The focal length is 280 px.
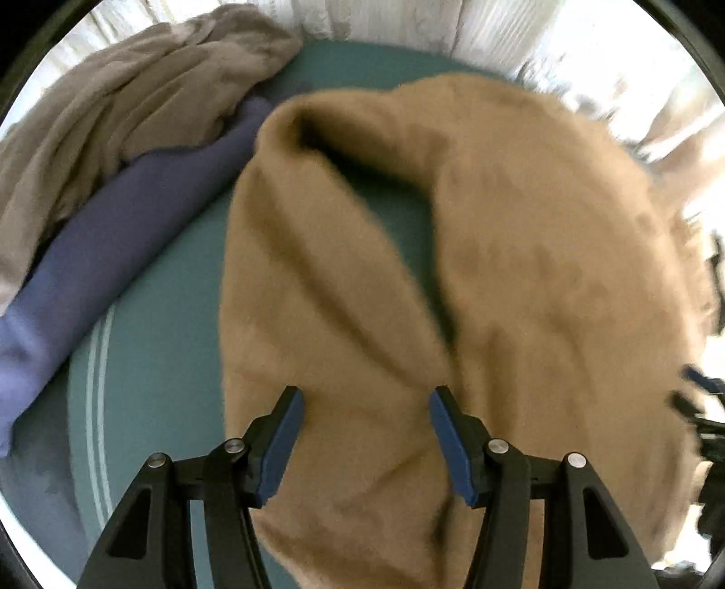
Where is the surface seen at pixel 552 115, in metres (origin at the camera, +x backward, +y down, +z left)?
(-0.203, -0.222, -0.217)

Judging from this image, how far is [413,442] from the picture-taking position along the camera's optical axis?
111 millimetres

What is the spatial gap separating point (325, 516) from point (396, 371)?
2.93 inches

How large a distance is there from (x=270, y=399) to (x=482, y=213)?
0.501ft

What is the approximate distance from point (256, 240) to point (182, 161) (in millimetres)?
101

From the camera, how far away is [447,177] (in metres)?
0.16

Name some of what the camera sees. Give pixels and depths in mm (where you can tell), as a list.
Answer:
- sleeve [316, 253]: 116 mm
- beige-grey garment [135, 104]
- blue-purple garment [113, 253]

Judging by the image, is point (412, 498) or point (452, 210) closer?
point (412, 498)

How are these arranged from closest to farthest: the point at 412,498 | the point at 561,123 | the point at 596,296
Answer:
the point at 412,498, the point at 596,296, the point at 561,123

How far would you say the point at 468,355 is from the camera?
12.7cm

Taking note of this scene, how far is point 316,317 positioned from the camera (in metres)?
0.12

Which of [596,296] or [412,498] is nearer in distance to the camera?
[412,498]

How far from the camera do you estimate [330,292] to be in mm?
118

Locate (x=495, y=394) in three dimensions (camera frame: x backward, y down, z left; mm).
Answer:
(-122, 41, -65)

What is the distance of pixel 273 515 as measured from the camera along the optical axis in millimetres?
97

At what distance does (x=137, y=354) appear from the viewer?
12.7 cm

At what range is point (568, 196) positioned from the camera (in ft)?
0.55

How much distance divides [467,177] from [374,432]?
158 millimetres
